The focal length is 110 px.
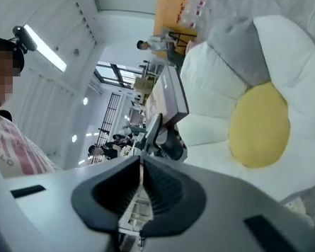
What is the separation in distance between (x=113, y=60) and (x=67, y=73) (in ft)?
5.499

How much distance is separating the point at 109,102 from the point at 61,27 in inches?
113.25

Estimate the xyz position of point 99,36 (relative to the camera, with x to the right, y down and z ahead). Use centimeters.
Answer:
(-142.1, -219.8, 182.9)

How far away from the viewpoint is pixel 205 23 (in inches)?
43.66

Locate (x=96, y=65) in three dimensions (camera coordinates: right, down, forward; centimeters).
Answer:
(-152.7, -147.1, 210.5)

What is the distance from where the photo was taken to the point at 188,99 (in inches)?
21.25

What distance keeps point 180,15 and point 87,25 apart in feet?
6.688

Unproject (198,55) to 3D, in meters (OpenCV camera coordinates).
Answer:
(0.193, -0.307, 0.409)

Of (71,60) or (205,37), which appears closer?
(205,37)

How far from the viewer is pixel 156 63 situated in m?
2.503

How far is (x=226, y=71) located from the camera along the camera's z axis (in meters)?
0.388

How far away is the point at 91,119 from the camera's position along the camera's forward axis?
356.8 cm

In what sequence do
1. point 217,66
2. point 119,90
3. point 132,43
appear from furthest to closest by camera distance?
point 119,90 > point 132,43 > point 217,66

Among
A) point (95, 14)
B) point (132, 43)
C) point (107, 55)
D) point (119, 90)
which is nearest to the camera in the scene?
point (95, 14)

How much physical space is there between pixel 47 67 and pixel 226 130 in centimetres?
229.5

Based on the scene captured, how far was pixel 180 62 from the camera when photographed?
159.3cm

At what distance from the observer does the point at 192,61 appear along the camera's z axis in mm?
437

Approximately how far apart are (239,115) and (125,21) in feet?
8.052

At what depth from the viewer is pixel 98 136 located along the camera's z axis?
3658 millimetres

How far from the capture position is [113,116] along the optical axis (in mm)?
3696

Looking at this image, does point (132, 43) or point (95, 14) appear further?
point (132, 43)

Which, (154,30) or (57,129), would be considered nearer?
(154,30)

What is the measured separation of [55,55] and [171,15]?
6.324 feet
